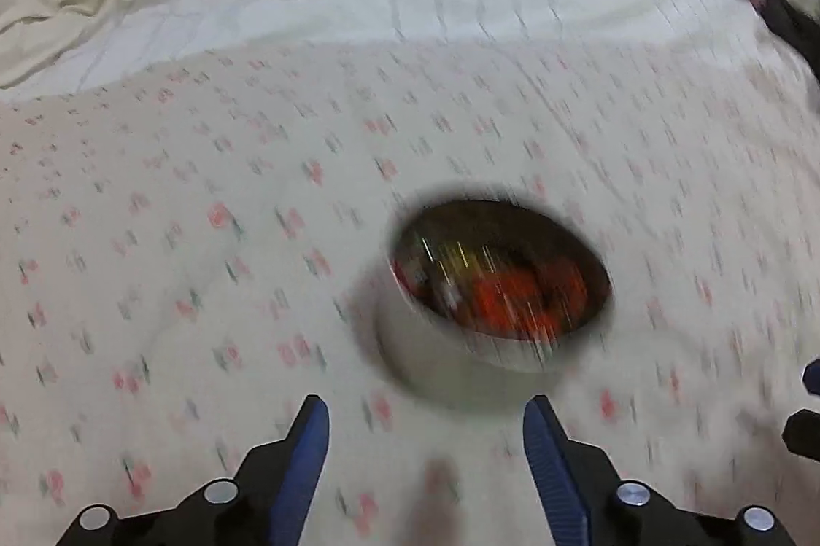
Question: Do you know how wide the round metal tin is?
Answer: 85 mm.

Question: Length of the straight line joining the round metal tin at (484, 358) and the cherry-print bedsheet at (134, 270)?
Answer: 170 mm.

